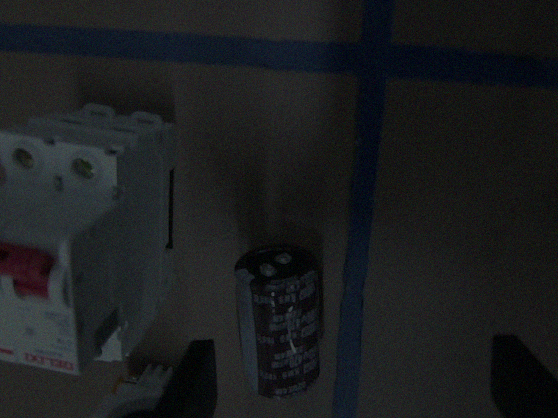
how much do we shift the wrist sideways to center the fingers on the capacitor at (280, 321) left by 24 mm
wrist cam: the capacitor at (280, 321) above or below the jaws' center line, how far up by 11 mm
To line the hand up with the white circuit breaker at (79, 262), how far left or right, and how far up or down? left by 74 mm, then up by 42 mm
